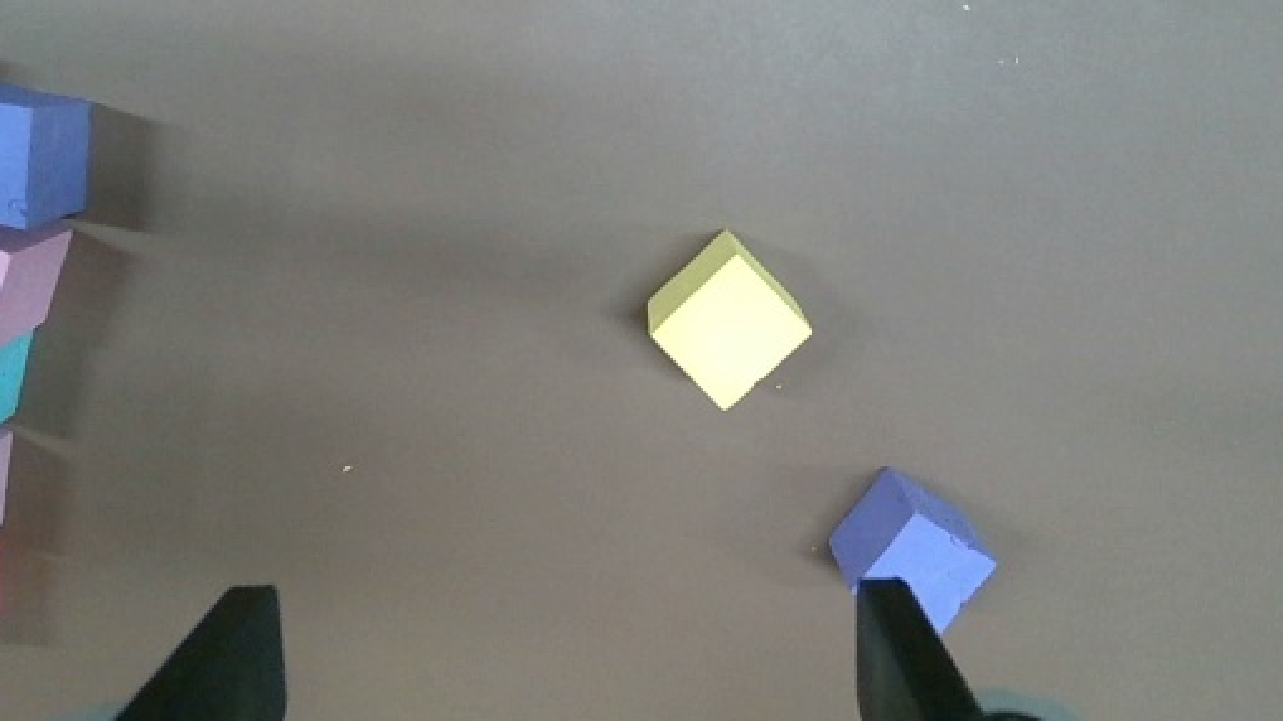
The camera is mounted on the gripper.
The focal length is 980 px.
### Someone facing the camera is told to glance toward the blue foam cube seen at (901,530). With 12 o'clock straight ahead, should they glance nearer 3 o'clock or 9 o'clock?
9 o'clock

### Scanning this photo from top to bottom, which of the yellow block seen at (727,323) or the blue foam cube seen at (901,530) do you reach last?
the blue foam cube

